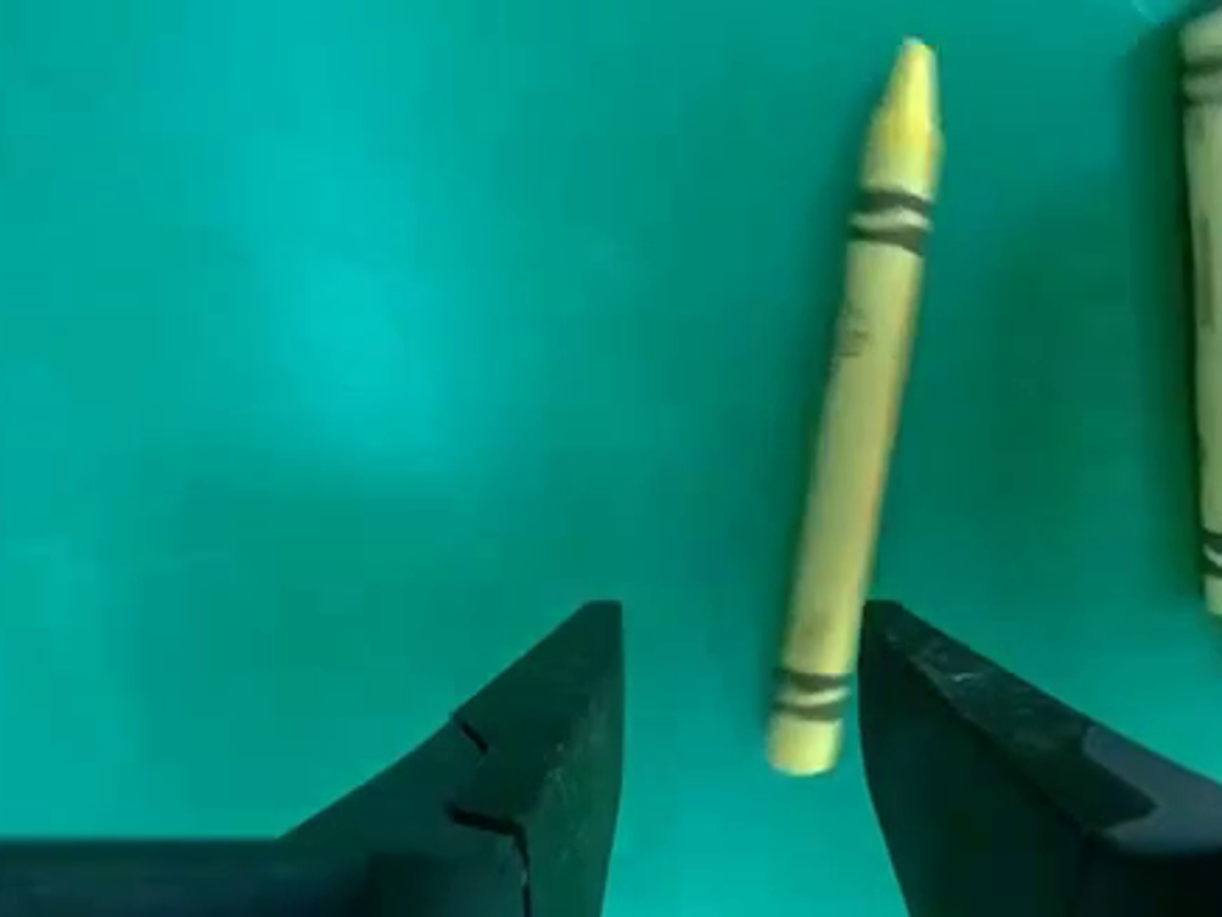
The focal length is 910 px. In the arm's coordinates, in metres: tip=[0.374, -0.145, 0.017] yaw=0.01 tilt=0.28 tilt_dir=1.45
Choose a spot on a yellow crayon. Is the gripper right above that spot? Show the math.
Yellow crayon: pixel (850, 528)
Where the gripper would land: (744, 626)
Offset right in the image ~ 0.012 m
Offset up in the image ~ 0.014 m
Image right, in the arm's axes = (cos(yaw), sin(yaw)) = (cos(0.01), sin(0.01)) = (1.000, 0.010)
Image up, in the arm's axes = (-sin(yaw), cos(yaw)) = (-0.010, 1.000)
Move = offset right * image right + offset up * image up = 0.012 * (1.000, 0.010) + 0.014 * (-0.010, 1.000) = (0.012, 0.014) m
Goal = tip + move = (0.374, -0.145) + (0.012, 0.014) = (0.386, -0.131) m
Distance to move = sqrt(0.012**2 + 0.014**2) = 0.018 m
Lined up (within 0.02 m)? 0.018 < 0.02, so yes
